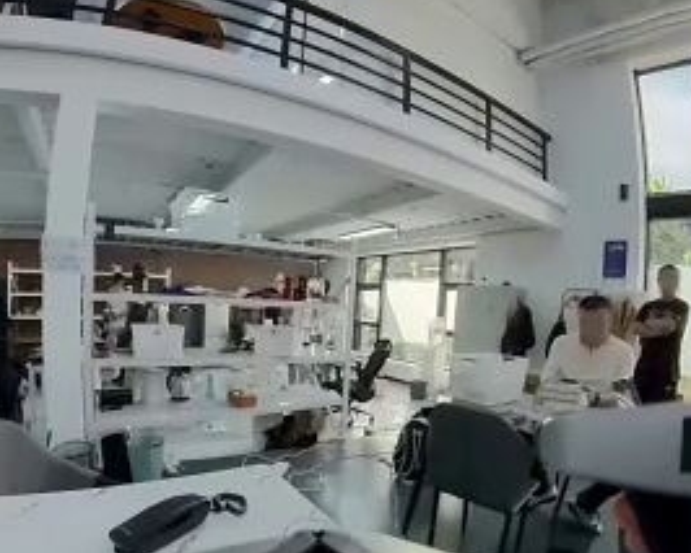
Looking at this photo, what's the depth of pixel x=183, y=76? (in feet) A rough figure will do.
Depth: 8 ft.
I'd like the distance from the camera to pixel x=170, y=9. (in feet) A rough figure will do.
It's 9 ft away.
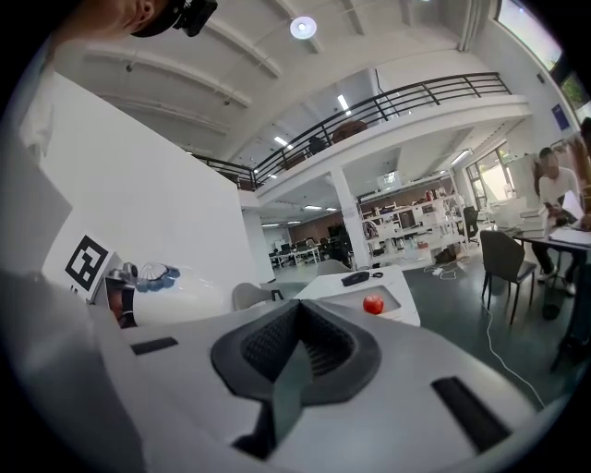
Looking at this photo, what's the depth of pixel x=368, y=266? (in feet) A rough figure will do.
Depth: 8 ft.
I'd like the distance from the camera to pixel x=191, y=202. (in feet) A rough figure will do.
It's 4 ft away.
